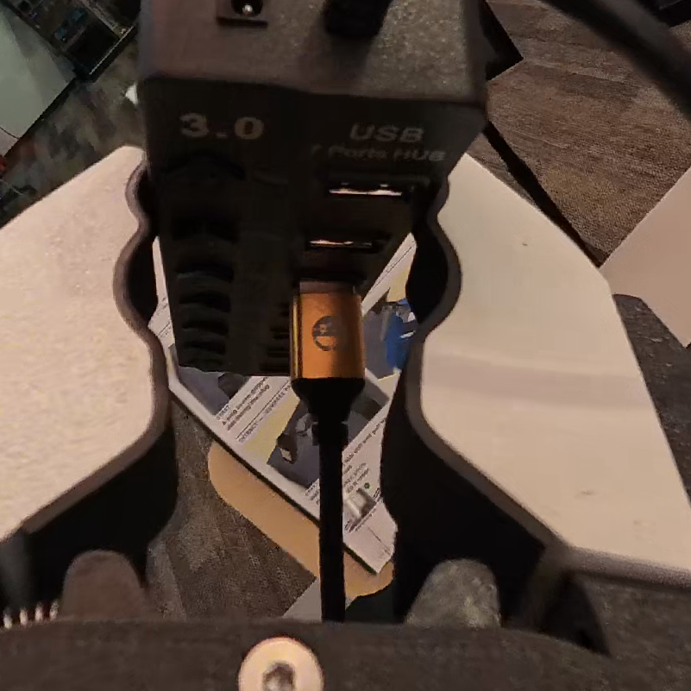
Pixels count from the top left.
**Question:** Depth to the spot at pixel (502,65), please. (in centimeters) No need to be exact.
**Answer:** The spot at pixel (502,65) sits about 109 centimeters away.

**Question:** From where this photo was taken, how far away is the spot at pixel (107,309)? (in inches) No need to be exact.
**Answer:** It's about 3 inches away.

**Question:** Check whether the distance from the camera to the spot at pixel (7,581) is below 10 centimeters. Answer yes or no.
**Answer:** Yes.

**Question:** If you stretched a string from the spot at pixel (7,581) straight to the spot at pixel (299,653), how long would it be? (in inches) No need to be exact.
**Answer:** Roughly 1 inch.

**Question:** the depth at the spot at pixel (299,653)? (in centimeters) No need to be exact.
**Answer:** About 6 centimeters from the camera.

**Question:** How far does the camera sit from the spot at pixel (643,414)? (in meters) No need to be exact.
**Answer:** About 0.08 meters from the camera.

